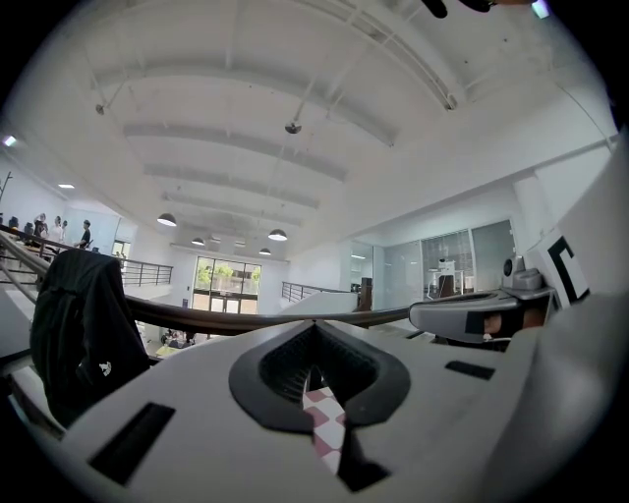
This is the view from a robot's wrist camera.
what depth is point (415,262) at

I'd say 3.398 m.

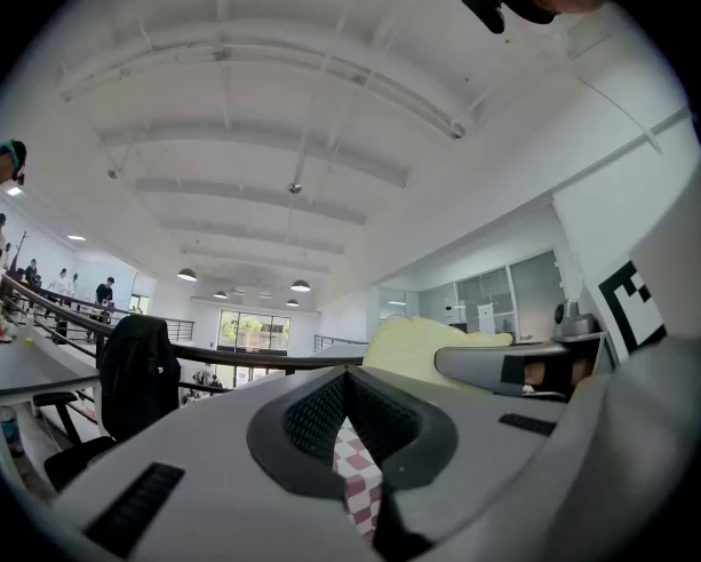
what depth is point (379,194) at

I'd say 2.992 m.

